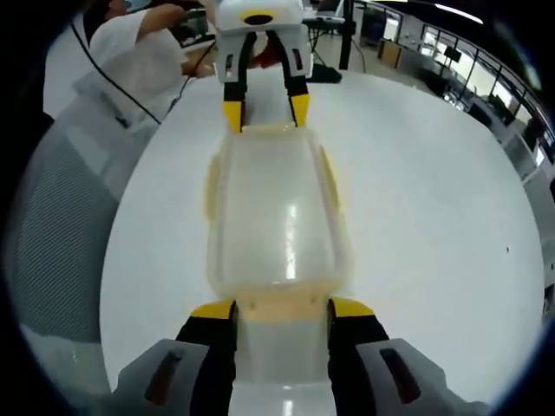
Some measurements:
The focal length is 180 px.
the yellow latch @ (282, 308) distance to camera ... 11.3 cm
the point at (195, 302) distance to camera ... 12.3 cm
the point at (166, 138) distance to camera ... 22.4 cm
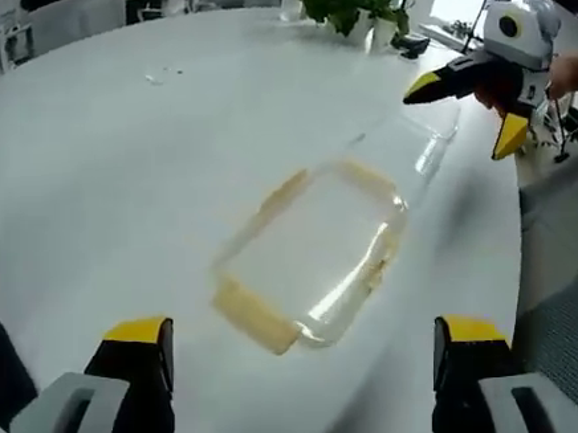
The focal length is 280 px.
the big white desk @ (100, 174) distance to camera ... 24.3 cm
the point at (137, 175) distance to camera ... 25.0 cm
the point at (326, 346) distance to camera ... 17.2 cm
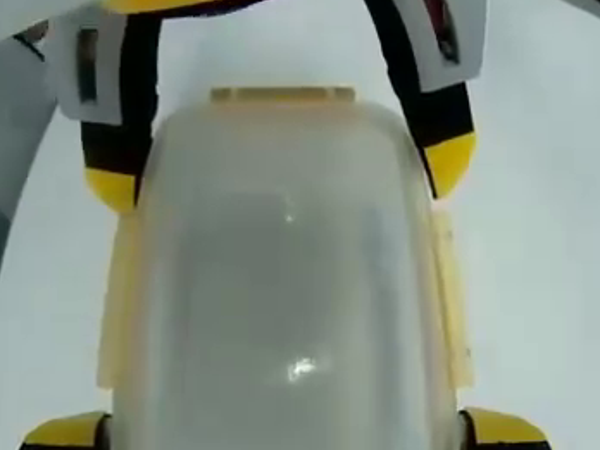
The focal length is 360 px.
the point at (235, 219) distance to camera ... 10.0 cm
the point at (49, 326) distance to camera ... 16.9 cm
the container @ (276, 337) distance to camera ... 8.8 cm
